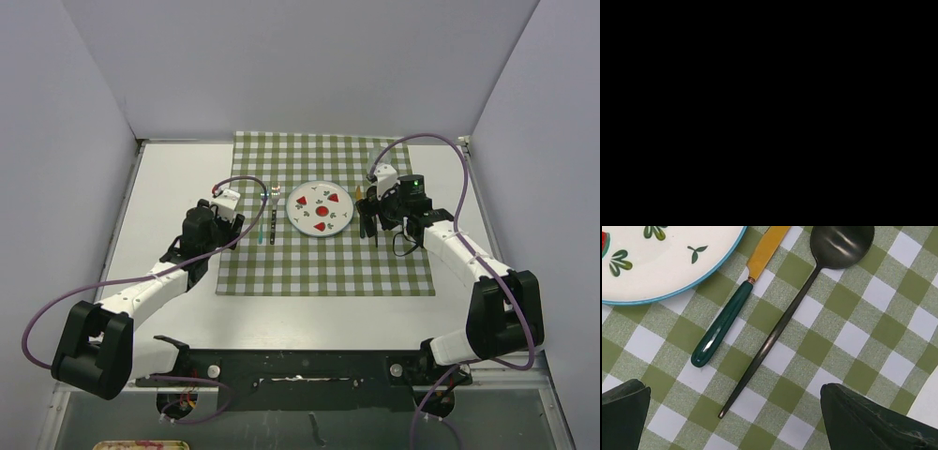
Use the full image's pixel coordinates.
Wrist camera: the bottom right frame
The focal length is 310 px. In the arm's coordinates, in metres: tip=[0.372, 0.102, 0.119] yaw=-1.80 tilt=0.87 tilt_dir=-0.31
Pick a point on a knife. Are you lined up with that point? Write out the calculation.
Knife: pixel (752, 271)
Going straight down, the gripper lands at: (723, 371)
Offset right in the image: about 0.023 m
Offset up in the image: about 0.085 m
Image right, in the arm's axes = (cos(yaw), sin(yaw)) = (cos(-1.80), sin(-1.80)) = (-0.227, -0.974)
Image up, in the arm's axes = (-sin(yaw), cos(yaw)) = (0.974, -0.227)
Move = offset right * image right + offset up * image up = 0.023 * (-0.227, -0.974) + 0.085 * (0.974, -0.227) = (0.078, -0.042) m
Target = tip + move = (0.372, 0.102) + (0.078, -0.042) = (0.450, 0.060) m
Length of the move = sqrt(0.078^2 + (-0.042)^2) = 0.089 m
Lined up (within 0.02 m)? 0.089 >= 0.02, so no
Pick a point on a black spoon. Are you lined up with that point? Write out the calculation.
Black spoon: pixel (797, 300)
Going straight down, the gripper lands at: (723, 371)
Offset right in the image: about 0.061 m
Offset up in the image: about 0.060 m
Image right, in the arm's axes = (cos(yaw), sin(yaw)) = (cos(-1.80), sin(-1.80)) = (-0.227, -0.974)
Image up, in the arm's axes = (-sin(yaw), cos(yaw)) = (0.974, -0.227)
Move = offset right * image right + offset up * image up = 0.061 * (-0.227, -0.974) + 0.060 * (0.974, -0.227) = (0.045, -0.073) m
Target = tip + move = (0.372, 0.102) + (0.045, -0.073) = (0.417, 0.029) m
Length of the move = sqrt(0.045^2 + (-0.073)^2) = 0.086 m
Lined up (within 0.02 m)? 0.086 >= 0.02, so no
